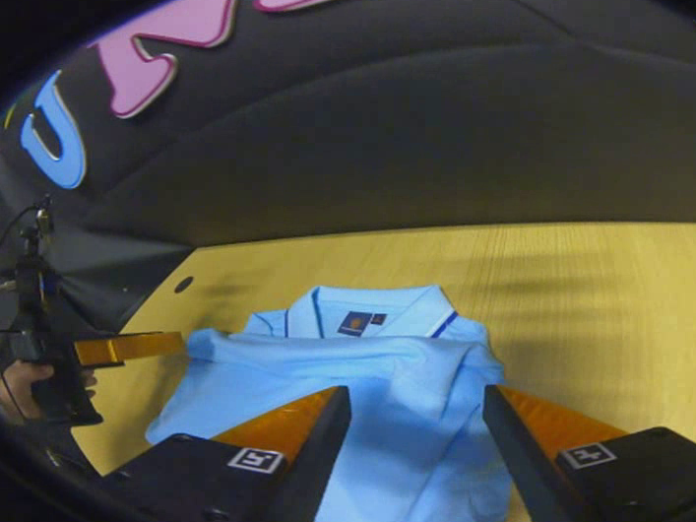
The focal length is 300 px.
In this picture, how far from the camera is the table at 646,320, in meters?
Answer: 0.134 m.
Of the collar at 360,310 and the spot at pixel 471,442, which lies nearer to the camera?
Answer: The spot at pixel 471,442.
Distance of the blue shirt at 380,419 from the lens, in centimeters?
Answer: 18.7 cm.
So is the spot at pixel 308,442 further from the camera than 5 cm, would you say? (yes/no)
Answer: Yes.
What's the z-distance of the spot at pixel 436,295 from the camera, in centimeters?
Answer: 25.6 cm.
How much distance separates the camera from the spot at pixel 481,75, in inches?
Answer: 5.7 in.
